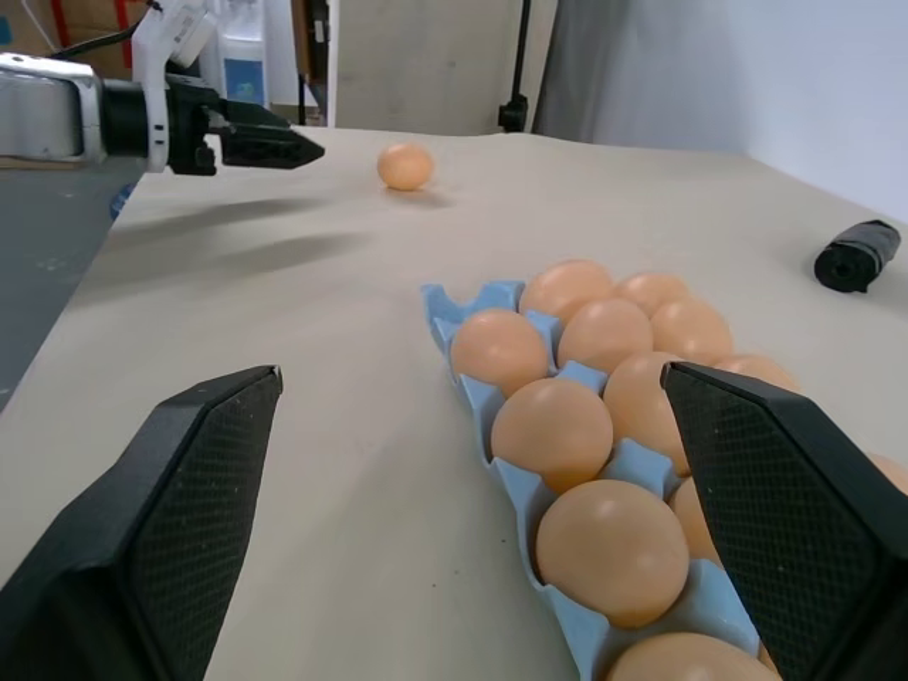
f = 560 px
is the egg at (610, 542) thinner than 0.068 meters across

Yes.

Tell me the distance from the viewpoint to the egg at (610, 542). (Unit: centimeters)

15.9

